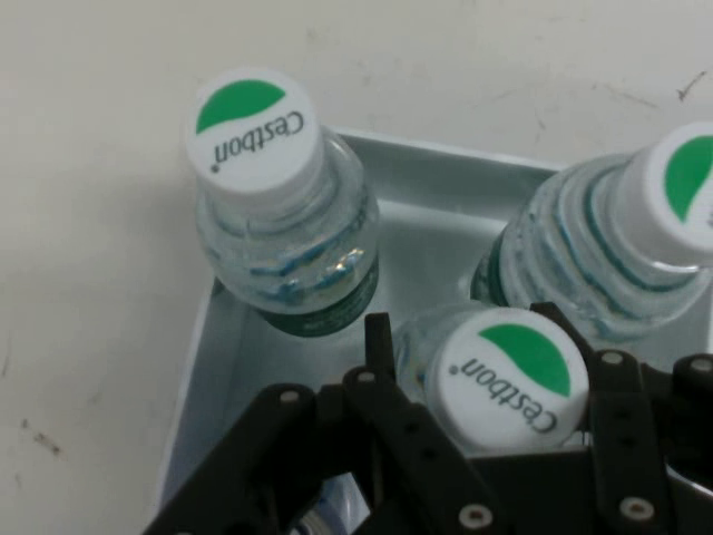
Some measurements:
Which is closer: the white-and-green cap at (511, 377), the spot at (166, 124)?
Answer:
white-and-green cap at (511, 377)
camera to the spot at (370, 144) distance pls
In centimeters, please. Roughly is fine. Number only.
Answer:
28
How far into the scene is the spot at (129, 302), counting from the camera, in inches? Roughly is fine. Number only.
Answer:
13
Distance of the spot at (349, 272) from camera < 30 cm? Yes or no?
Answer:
yes
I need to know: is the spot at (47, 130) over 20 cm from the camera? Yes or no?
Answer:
yes
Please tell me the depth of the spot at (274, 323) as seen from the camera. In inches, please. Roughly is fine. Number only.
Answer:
11
